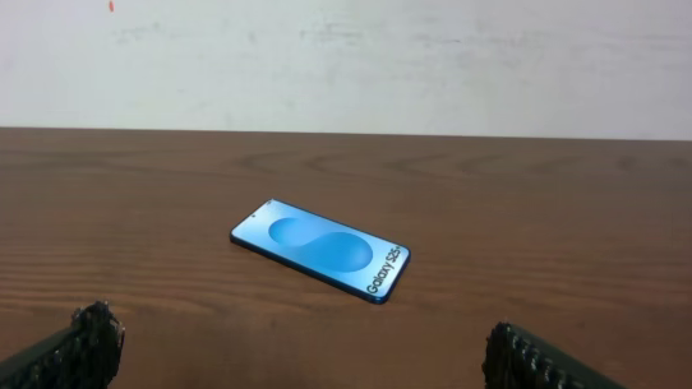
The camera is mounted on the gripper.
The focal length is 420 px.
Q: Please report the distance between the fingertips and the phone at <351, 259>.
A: 28.1 cm
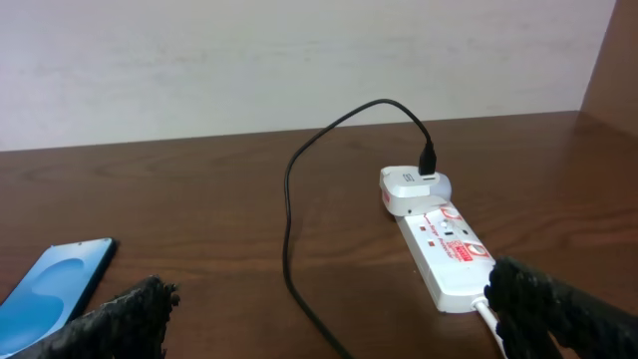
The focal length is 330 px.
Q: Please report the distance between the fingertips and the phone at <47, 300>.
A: 32.0 cm
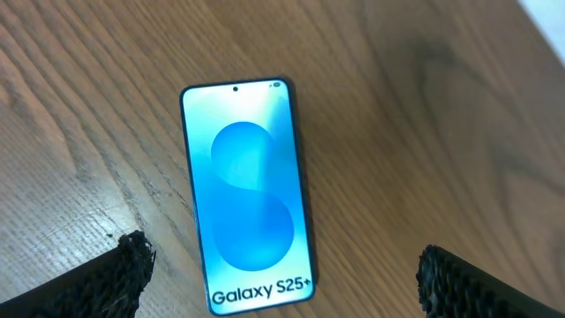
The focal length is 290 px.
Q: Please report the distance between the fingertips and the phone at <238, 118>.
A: 12.6 cm
